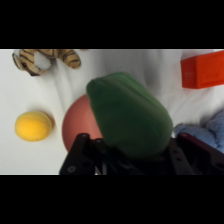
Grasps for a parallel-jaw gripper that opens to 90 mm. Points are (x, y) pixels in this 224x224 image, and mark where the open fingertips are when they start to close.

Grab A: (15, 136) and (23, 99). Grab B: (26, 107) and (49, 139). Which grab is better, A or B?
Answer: B

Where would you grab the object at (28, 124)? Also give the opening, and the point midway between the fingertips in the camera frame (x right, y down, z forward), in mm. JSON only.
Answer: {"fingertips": [[25, 106], [48, 142]], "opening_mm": 88, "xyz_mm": [-161, 25, 258]}

